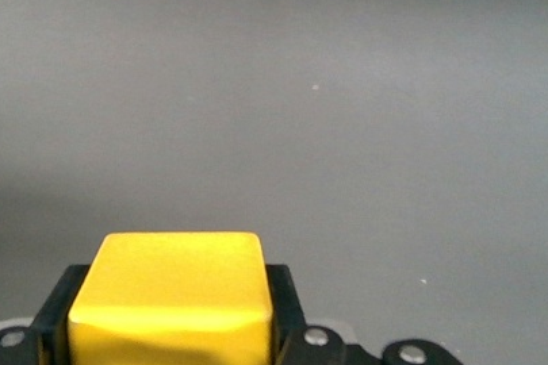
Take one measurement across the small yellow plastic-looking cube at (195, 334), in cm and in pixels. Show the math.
Physical size ≈ 4.8 cm
Edges: (69, 334), (271, 334)
Apparent size = 271 − 69 = 202 px
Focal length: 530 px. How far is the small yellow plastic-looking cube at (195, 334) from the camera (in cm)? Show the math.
Distance from the camera = focal length × physical size ÷ apparent size = 530 × 4.8 ÷ 202 = 12.6 cm
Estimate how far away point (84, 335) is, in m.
0.123
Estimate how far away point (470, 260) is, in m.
0.540
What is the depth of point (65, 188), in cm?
56.2
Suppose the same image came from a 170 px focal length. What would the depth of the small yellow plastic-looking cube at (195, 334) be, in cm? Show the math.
Distance from the camera = focal length × physical size ÷ apparent size = 170 × 4.8 ÷ 202 = 4.0 cm
